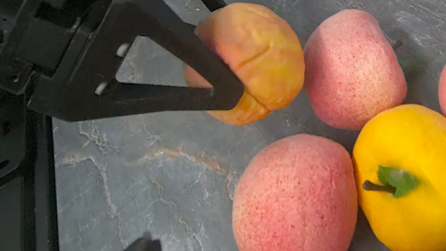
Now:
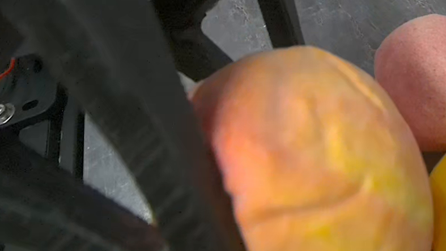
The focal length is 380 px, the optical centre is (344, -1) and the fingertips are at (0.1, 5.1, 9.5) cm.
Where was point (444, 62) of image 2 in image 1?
[347, 49]
